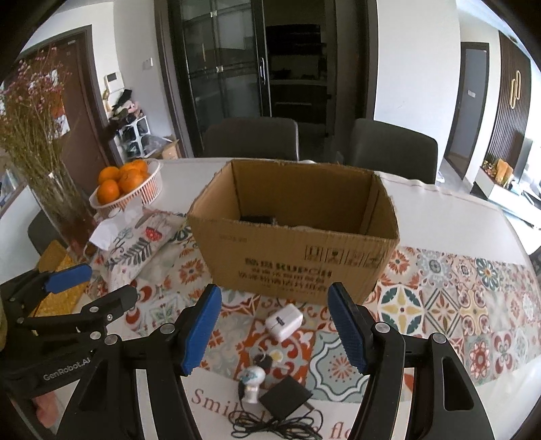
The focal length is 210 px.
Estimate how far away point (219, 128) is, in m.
0.69
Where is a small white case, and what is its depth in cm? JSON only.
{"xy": [282, 323], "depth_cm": 23.9}
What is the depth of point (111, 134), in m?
1.32
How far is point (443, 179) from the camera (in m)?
1.40
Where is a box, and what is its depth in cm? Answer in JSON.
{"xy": [314, 219], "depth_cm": 36.3}
